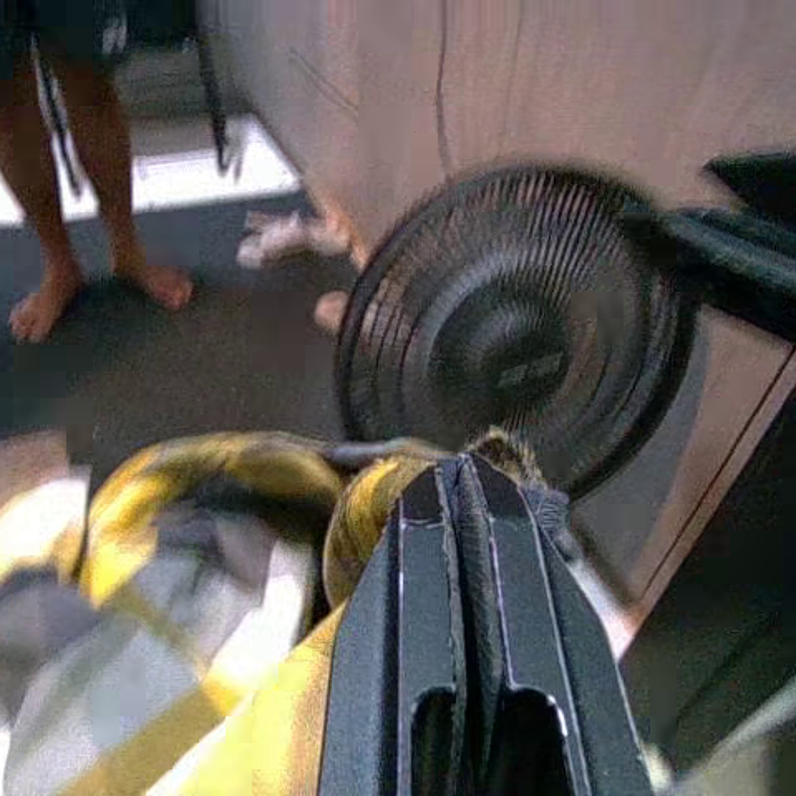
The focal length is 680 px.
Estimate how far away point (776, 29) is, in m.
0.528
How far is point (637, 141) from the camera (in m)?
0.683
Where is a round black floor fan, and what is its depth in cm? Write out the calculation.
Position in the image: (511, 310)
Endpoints: (493, 423), (558, 168)
Span in pixels = sqrt((558 - 493)^2 + (423 - 168)^2) = 263 px
Real span: about 21.4 cm
Depth = focal length * real span / span in pixels = 680 * 21.4 / 263 = 55.3 cm
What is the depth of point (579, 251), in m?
0.563
